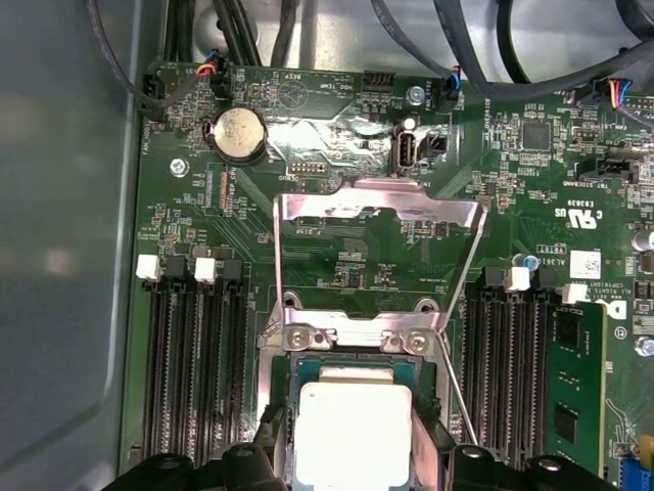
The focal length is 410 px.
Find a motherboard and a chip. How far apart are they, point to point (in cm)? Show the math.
Motherboard: pixel (544, 271), depth ≈ 15.0 cm
Chip: pixel (534, 132), depth ≈ 16.9 cm
Gap in the image plane ≈ 5.8 cm
Depth gap = 16.9 - 15.0 = 1.9 cm
Straight-line distance = √(gap in the image plane² + depth gap²) = √(5.8² + 1.9²) = 6.1 cm
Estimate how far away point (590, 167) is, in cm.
16.8
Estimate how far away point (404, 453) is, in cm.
14.3
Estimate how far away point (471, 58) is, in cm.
13.5
